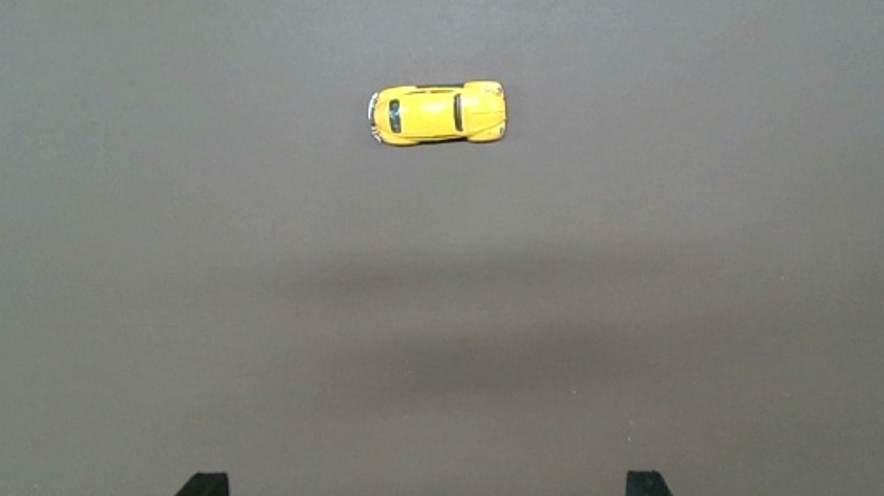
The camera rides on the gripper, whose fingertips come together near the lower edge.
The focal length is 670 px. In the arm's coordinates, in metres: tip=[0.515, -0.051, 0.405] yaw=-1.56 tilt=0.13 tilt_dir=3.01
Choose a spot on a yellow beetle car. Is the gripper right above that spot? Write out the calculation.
Yellow beetle car: pixel (407, 116)
Spot straight below the gripper: (469, 198)
Error right in the image ≈ -0.046 m
Error up in the image ≈ 0.070 m
Image right, in the arm's axes = (cos(yaw), sin(yaw)) = (cos(-1.56), sin(-1.56)) = (0.011, -1.000)
Image up, in the arm's axes = (-sin(yaw), cos(yaw)) = (1.000, 0.011)
Move = error right * image right + error up * image up = -0.046 * (0.011, -1.000) + 0.070 * (1.000, 0.011) = (0.069, 0.047) m
Goal = tip + move = (0.515, -0.051) + (0.069, 0.047) = (0.584, -0.004) m
Distance to move = sqrt(0.069^2 + 0.047^2) = 0.083 m
Lined up (within 0.02 m)? 0.083 >= 0.02, so no
